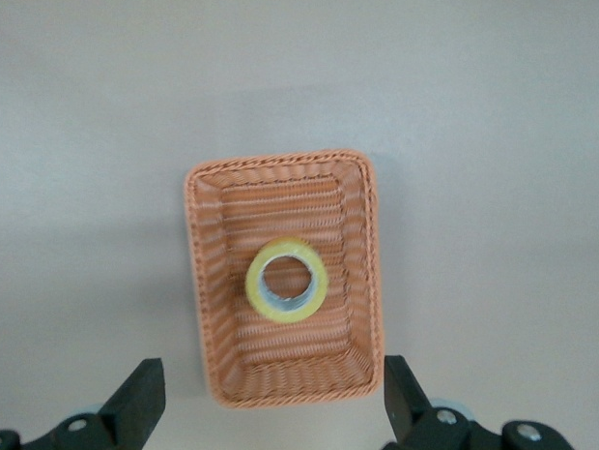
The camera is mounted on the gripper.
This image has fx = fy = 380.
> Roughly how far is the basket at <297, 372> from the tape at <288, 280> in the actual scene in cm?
14 cm
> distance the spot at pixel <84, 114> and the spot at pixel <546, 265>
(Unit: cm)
71 cm
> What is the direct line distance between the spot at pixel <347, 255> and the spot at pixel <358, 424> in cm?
28 cm
